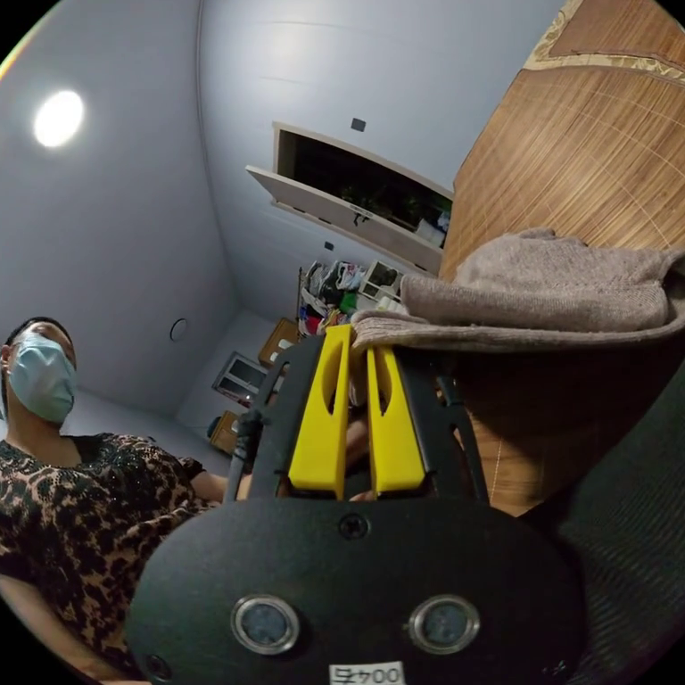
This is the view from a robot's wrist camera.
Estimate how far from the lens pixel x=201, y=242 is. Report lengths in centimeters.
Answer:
About 327.1 centimeters.
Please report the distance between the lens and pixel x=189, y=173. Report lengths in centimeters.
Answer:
About 233.5 centimeters.
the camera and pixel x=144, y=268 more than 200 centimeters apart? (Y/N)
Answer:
Y.
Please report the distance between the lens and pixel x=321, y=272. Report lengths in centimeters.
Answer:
About 305.6 centimeters.
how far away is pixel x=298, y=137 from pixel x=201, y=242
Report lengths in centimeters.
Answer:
About 216.4 centimeters.
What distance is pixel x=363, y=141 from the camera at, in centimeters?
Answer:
About 166.9 centimeters.
